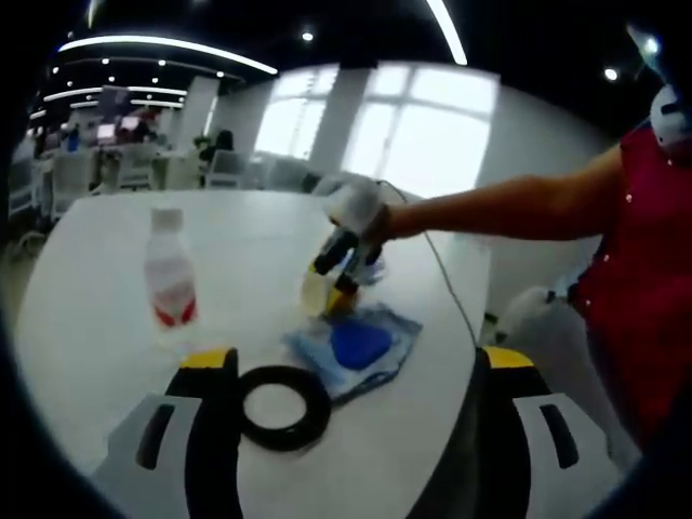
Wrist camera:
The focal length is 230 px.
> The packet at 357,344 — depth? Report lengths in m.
Around 0.314 m.
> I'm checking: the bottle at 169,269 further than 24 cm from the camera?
no
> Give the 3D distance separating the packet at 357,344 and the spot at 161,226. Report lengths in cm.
That's roughly 28.4 cm.
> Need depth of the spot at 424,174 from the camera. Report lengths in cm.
About 248.4 cm.
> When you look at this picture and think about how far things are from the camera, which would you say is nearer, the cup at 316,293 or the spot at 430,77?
Pretty sure it's the cup at 316,293.
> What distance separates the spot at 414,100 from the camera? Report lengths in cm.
It's roughly 232.6 cm from the lens.
